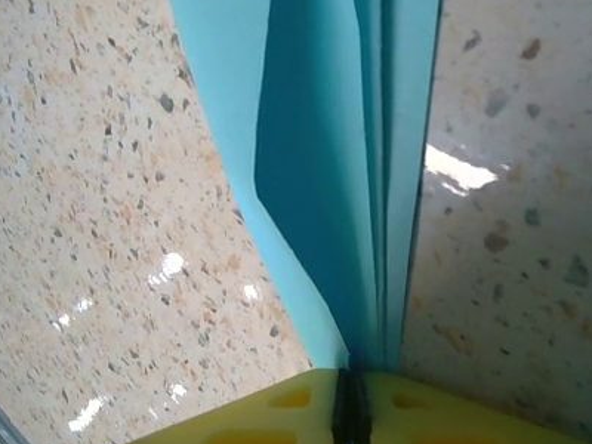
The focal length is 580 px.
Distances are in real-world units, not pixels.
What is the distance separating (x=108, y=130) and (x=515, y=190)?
8.6cm

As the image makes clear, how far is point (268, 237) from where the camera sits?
9.5cm

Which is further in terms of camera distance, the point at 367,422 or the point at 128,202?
the point at 128,202

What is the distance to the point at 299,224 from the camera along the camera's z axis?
0.276ft

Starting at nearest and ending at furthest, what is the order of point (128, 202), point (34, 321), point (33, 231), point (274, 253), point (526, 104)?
point (526, 104), point (274, 253), point (128, 202), point (33, 231), point (34, 321)

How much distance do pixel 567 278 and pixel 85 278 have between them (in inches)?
4.95

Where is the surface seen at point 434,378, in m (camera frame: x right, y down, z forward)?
(0.020, 0.022, 0.084)

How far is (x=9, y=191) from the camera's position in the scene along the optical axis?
0.559ft

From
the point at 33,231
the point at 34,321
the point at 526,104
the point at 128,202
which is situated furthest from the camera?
the point at 34,321

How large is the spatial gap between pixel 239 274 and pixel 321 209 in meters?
0.032

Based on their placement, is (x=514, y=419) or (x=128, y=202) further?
(x=128, y=202)

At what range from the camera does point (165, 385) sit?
0.147 meters

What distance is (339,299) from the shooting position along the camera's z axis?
0.280 feet

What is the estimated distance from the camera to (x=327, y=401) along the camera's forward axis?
0.257 ft

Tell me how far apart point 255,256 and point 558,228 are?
2.13 inches

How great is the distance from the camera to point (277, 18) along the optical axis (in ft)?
0.245

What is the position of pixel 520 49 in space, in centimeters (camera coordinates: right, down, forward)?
(2.3, -1.8, 5.8)

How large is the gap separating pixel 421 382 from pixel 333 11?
0.053 m

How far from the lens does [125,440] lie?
18.0 centimetres

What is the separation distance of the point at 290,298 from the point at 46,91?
0.078 metres

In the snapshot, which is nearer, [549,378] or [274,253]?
[549,378]

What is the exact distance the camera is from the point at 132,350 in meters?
0.152

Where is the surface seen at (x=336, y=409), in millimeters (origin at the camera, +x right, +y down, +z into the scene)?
(5, 24, 77)
